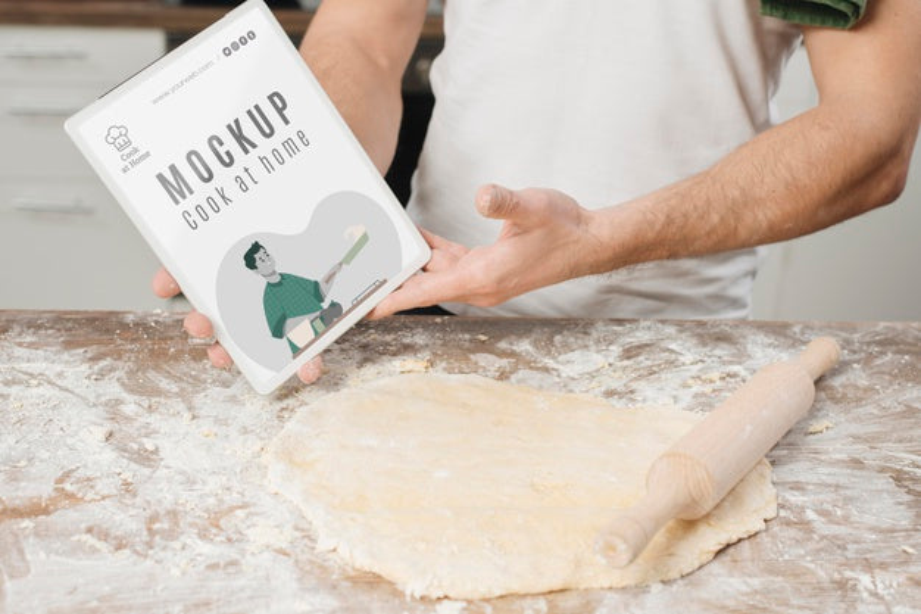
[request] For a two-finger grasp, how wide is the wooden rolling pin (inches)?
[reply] 2 inches
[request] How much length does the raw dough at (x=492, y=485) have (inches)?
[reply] 15 inches
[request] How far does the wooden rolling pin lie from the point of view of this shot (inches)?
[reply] 41 inches
